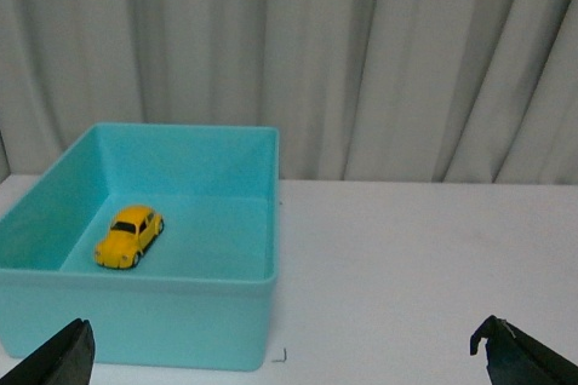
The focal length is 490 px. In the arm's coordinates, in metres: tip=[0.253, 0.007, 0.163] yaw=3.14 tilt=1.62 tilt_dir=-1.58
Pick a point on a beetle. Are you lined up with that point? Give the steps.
Beetle: at (130, 236)
Going straight down, the gripper lands: below the picture
Offset right in the picture ≈ -0.117 m
Offset up in the picture ≈ 0.367 m
Picture right, in the arm's axes = (cos(yaw), sin(yaw)) = (cos(3.14), sin(3.14)) = (-1.000, 0.002)
Picture up, in the arm's axes = (-sin(yaw), cos(yaw)) = (-0.002, -1.000)
Move = offset right × picture right + offset up × picture up = -0.117 × (-1.000, 0.002) + 0.367 × (-0.002, -1.000) = (0.116, -0.367) m
Goal = tip + move = (0.253, 0.007) + (0.116, -0.367) = (0.369, -0.360) m
Distance to move = √(0.116² + (-0.367)²) = 0.385 m
Lined up (within 0.02 m)? 0.385 ≥ 0.02, so no
